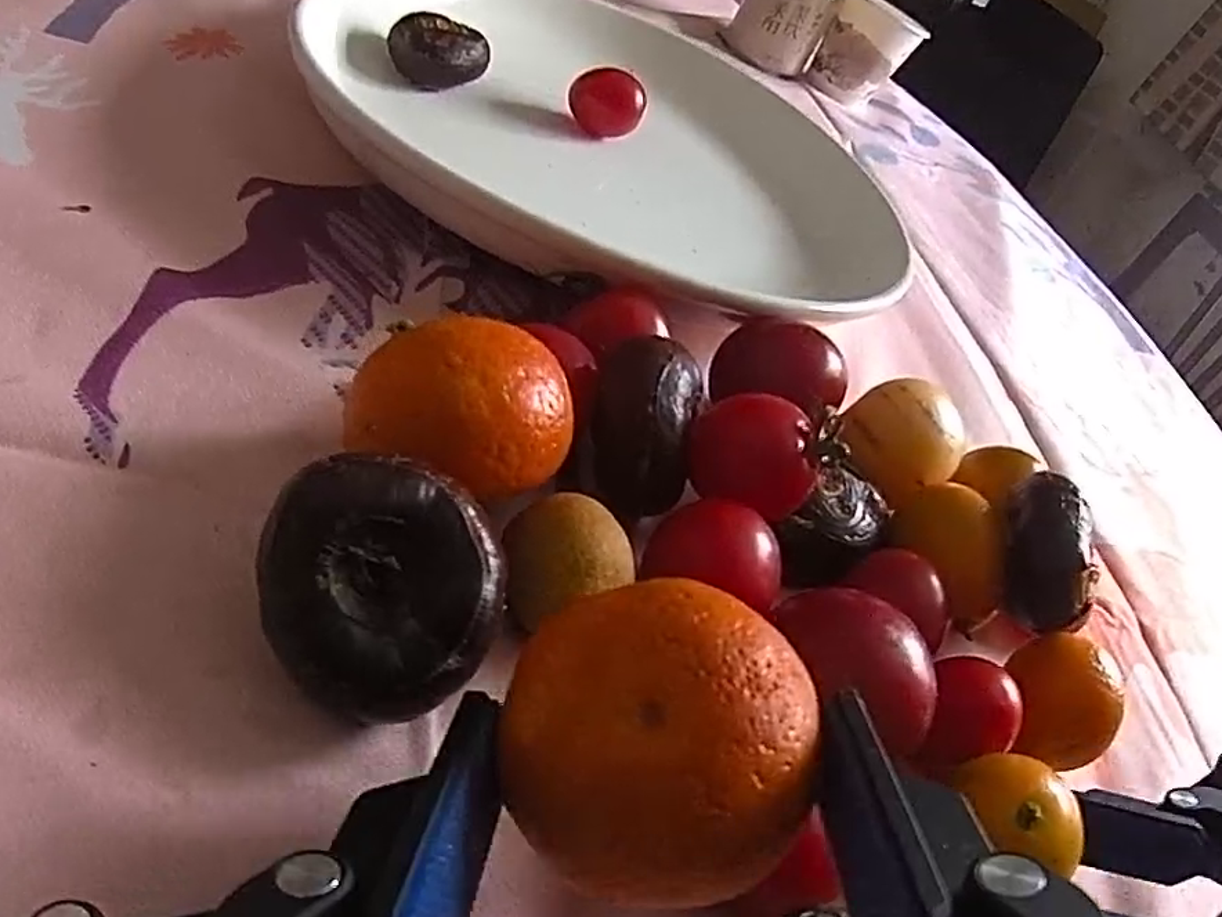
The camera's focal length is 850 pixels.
### In the camera image, which way should you not move to go from the large orange at (661,740) toward the dark fruit at (437,49), right or left?
right

### If a robot misplaced the dark fruit at (437,49) onto the large orange at (661,740)'s location, which direction in the image fixes it, right or left?
left

### Suppose the large orange at (661,740) were placed in the small tomato at (606,101)'s spot. Would it appear smaller in the camera image than it does now?
yes

### Ranking the objects by how close they appear to the image's bottom edge, closest first, does the large orange at (661,740) rank above the dark fruit at (437,49)?
yes

### Cropping slivers off the image's lower edge, which object is lost sooner, the dark fruit at (437,49) or the large orange at (661,740)?
the large orange

